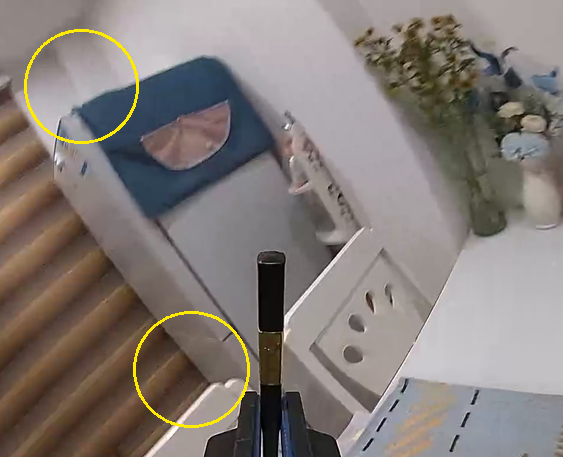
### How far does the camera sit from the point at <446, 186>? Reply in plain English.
Seen from the camera, the point at <446, 186> lies at a depth of 80.7 cm.

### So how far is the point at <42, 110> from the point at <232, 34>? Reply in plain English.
The distance separating the point at <42, 110> and the point at <232, 34> is roughly 99.4 cm.

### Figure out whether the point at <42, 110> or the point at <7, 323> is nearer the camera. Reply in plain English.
For the point at <7, 323> versus the point at <42, 110>, closer to the camera is the point at <7, 323>.

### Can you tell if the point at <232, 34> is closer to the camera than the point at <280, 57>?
No

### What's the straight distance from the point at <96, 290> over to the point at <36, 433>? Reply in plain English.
Measured point to point, the point at <96, 290> and the point at <36, 433> are 67.4 cm apart.

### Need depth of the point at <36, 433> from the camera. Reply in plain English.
From the viewpoint of this photo, the point at <36, 433> is 105.0 cm away.

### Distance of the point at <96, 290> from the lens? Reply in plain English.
The picture puts the point at <96, 290> at a depth of 138.0 cm.

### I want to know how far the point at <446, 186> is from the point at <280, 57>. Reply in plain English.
The distance of the point at <446, 186> from the point at <280, 57> is about 49.5 cm.

